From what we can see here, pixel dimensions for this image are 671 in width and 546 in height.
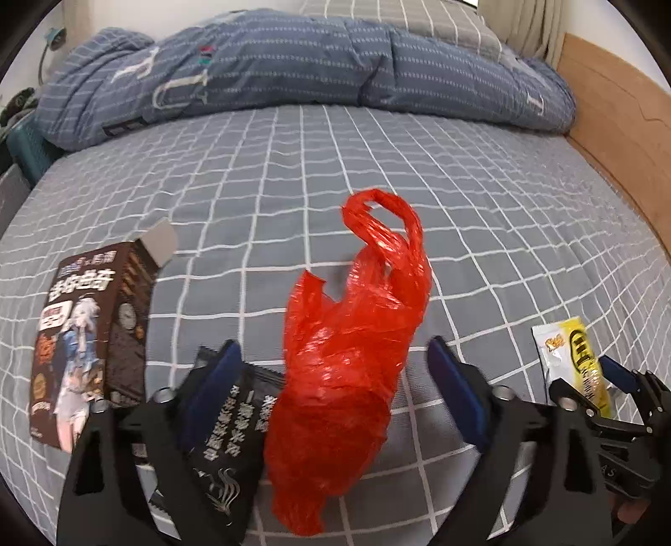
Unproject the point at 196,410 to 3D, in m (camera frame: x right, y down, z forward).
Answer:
(-0.044, 0.043, 0.066)

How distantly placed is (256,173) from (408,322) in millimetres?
265

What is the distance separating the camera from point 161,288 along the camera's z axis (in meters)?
0.174

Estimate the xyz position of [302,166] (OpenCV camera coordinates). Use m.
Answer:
(-0.039, -0.136, 0.302)

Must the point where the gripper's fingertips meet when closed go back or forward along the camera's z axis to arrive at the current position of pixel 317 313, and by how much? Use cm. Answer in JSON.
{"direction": "back", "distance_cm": 2.1}

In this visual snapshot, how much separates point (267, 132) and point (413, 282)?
384 millimetres

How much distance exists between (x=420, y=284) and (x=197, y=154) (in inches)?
15.08

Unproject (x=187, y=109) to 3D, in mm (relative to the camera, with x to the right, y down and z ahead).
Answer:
(-333, -379, 429)

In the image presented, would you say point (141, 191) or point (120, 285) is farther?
point (141, 191)

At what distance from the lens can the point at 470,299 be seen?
0.606ft

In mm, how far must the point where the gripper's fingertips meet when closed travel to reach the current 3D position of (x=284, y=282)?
73

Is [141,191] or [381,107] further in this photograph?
[381,107]

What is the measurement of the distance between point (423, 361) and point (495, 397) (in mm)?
89

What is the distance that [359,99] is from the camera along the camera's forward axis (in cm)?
47.6

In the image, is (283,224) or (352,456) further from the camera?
(283,224)

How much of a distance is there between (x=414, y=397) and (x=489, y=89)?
715 millimetres

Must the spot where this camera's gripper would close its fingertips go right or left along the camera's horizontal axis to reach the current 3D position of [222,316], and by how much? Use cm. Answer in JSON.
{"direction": "left", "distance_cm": 7.7}

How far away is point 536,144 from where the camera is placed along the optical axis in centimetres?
54.8

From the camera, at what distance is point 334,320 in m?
0.103

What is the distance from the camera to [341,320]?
0.335ft

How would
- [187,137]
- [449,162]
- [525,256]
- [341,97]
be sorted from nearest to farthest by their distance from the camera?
[525,256] → [449,162] → [187,137] → [341,97]

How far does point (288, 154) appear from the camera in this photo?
12.77 inches

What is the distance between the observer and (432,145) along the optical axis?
1.281 ft

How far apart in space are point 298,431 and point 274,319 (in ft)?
0.304

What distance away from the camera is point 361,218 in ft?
0.410

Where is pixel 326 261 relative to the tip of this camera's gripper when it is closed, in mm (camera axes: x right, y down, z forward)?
(-5, -46, 71)

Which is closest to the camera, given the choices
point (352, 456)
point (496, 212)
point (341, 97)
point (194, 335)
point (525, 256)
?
point (352, 456)
